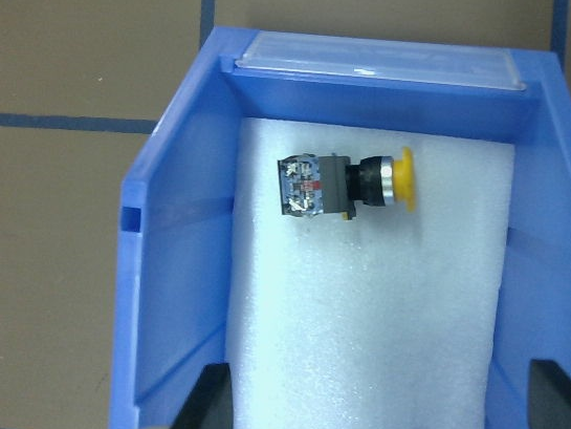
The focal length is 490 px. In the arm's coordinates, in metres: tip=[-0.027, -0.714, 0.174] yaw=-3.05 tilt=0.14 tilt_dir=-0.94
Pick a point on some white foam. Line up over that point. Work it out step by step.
White foam: at (361, 317)
Going straight down, the gripper lands at: (377, 292)
Offset right in the picture ≈ -0.010 m
Offset up in the picture ≈ -0.015 m
Picture right, in the arm's axes = (cos(yaw), sin(yaw)) = (cos(-3.05), sin(-3.05)) = (-0.996, -0.091)
Picture up, in the arm's axes = (-sin(yaw), cos(yaw)) = (0.091, -0.996)
Move = offset right · picture right + offset up · picture up = -0.010 · (-0.996, -0.091) + (-0.015) · (0.091, -0.996) = (0.009, 0.016) m
Target = tip + move = (-0.027, -0.714) + (0.009, 0.016) = (-0.018, -0.698) m
Length of the move = √(0.009² + 0.016²) = 0.018 m
Lined up before the move (within 0.02 m)? 0.018 < 0.02, so yes
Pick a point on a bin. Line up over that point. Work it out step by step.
Bin: at (492, 94)
Going straight down, the gripper lands at: (377, 292)
Offset right in the picture ≈ 0.065 m
Offset up in the picture ≈ 0.114 m
Picture right, in the arm's axes = (cos(yaw), sin(yaw)) = (cos(-3.05), sin(-3.05)) = (-0.996, -0.091)
Picture up, in the arm's axes = (-sin(yaw), cos(yaw)) = (0.091, -0.996)
Move = offset right · picture right + offset up · picture up = 0.065 · (-0.996, -0.091) + 0.114 · (0.091, -0.996) = (-0.054, -0.119) m
Target = tip + move = (-0.027, -0.714) + (-0.054, -0.119) = (-0.081, -0.833) m
Length of the move = √((-0.054)² + (-0.119)²) = 0.131 m
Lined up before the move (within 0.02 m)? 0.131 ≥ 0.02, so no
